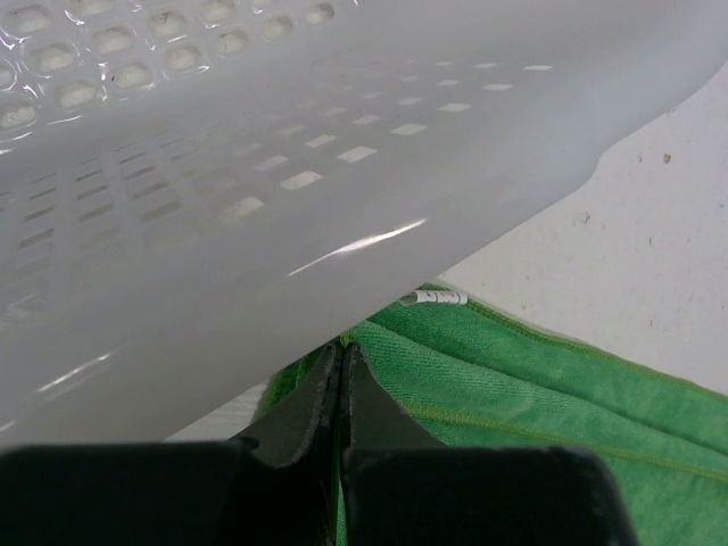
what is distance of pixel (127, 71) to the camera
I'd estimate 12.8 centimeters.

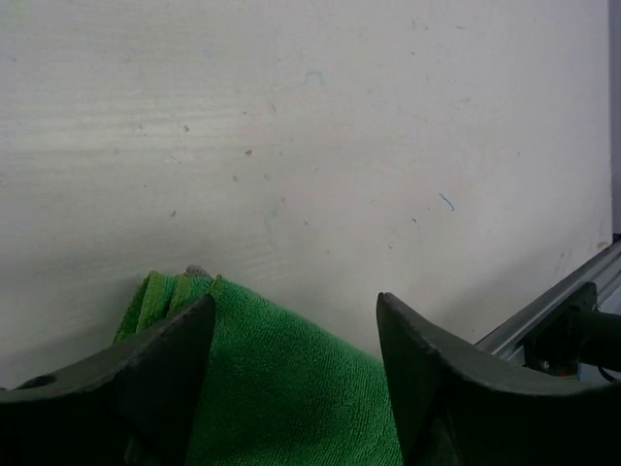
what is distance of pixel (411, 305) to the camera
I'd estimate 28.3 centimeters.

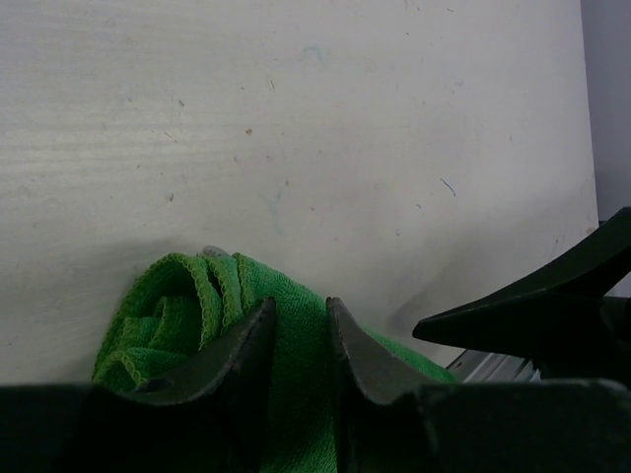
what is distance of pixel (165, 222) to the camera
I'd estimate 15.3 centimeters.

